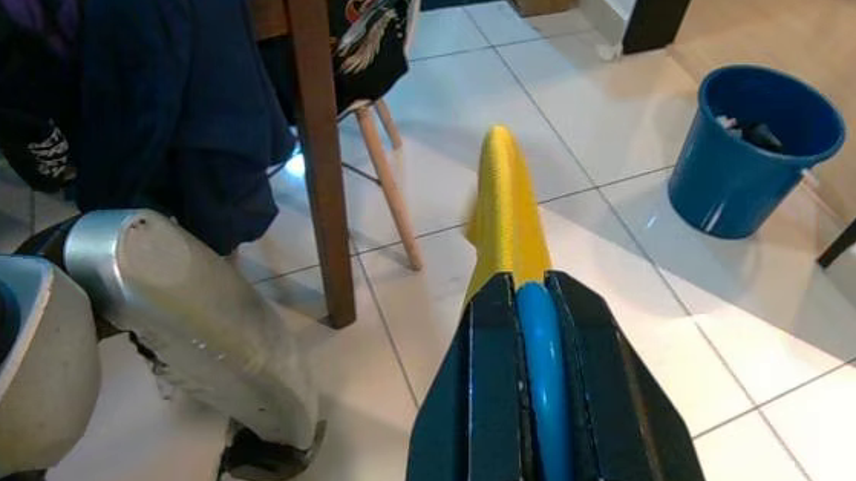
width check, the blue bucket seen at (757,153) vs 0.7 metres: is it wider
No

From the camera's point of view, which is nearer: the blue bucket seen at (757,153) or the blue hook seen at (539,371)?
blue hook

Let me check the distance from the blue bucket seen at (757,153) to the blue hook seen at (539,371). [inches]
46.1

